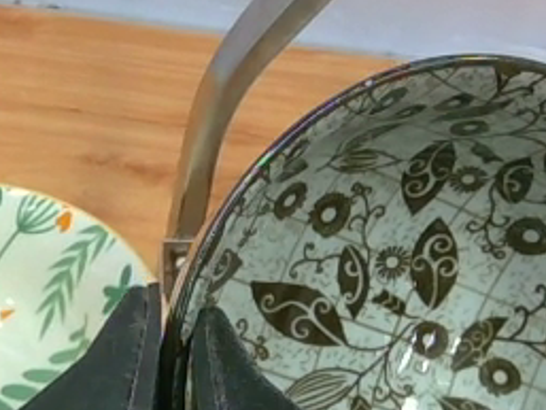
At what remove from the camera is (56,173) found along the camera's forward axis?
0.409 meters

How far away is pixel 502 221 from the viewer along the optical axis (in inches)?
7.37

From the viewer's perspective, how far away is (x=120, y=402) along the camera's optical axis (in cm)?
9.3

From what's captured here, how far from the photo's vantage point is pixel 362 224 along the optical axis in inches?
7.24

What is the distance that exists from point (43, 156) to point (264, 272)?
27.0cm

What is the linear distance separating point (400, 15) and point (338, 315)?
40.8 centimetres

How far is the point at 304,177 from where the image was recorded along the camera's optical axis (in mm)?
174

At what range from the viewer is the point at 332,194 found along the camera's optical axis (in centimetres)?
17.9

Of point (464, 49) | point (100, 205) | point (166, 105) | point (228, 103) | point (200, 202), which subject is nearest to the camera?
point (228, 103)

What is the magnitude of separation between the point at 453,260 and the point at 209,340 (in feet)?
0.285

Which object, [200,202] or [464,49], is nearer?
[200,202]

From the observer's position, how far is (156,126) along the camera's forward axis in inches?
17.79

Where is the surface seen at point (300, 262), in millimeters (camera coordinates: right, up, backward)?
(6, -12, -180)

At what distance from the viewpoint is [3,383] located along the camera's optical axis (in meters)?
0.273

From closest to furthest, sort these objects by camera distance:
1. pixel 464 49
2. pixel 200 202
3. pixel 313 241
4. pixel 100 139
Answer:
1. pixel 313 241
2. pixel 200 202
3. pixel 100 139
4. pixel 464 49

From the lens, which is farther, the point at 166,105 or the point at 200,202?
the point at 166,105

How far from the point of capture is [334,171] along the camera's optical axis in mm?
177

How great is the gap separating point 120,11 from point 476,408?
42.0 cm

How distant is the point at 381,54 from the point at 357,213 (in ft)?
1.299

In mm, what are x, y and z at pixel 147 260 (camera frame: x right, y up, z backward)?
(-59, -26, -383)

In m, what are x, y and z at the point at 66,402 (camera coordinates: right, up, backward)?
(-0.024, -0.023, -0.092)

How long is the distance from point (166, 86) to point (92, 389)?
39.5 centimetres

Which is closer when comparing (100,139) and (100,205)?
(100,205)
